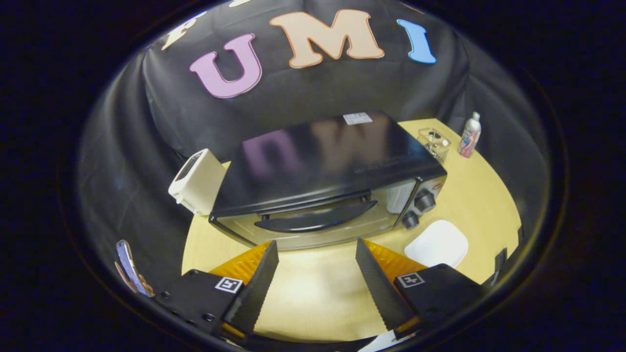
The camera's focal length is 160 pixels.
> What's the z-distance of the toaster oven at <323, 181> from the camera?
18.4 centimetres
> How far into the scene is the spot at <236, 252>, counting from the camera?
32.6 centimetres
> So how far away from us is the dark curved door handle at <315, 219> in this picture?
16.8 centimetres
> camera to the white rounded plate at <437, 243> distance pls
24.2 centimetres
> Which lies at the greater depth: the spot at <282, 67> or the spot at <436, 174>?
the spot at <282, 67>
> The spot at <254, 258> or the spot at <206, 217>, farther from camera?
the spot at <206, 217>
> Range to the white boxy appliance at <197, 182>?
38.2 centimetres
